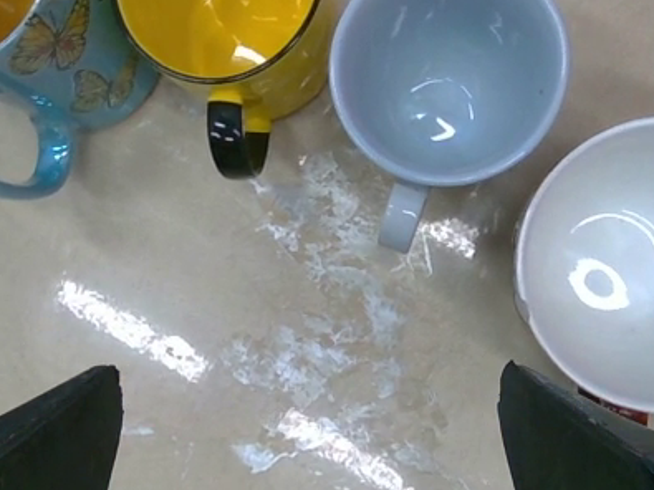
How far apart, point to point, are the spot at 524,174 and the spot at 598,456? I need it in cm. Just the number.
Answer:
25.1
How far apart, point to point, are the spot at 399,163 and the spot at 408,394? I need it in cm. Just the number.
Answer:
13.9
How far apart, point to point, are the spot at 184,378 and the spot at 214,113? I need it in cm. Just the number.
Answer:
15.0
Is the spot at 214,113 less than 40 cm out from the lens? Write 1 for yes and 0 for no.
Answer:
1
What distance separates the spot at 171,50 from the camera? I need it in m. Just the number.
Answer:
0.307
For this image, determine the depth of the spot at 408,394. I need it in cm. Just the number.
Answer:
33.2
